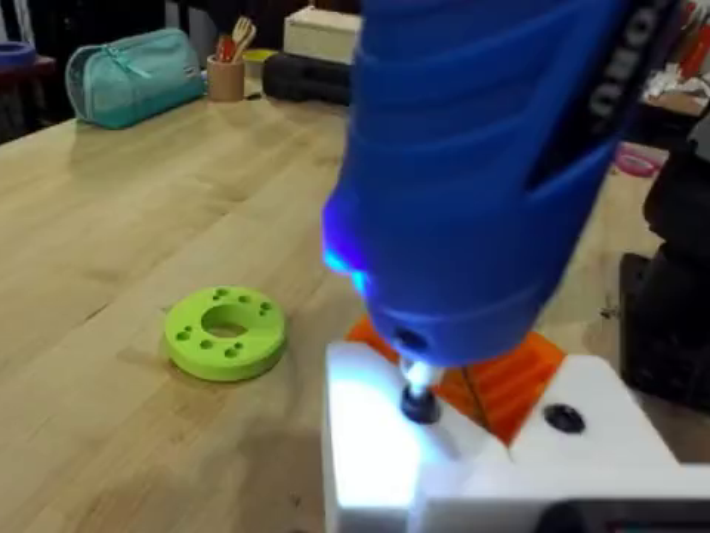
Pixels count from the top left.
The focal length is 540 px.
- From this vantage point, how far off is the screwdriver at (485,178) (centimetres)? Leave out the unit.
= 10.7
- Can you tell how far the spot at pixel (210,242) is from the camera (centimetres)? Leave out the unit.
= 50.4
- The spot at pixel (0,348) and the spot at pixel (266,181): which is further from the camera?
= spot at pixel (266,181)
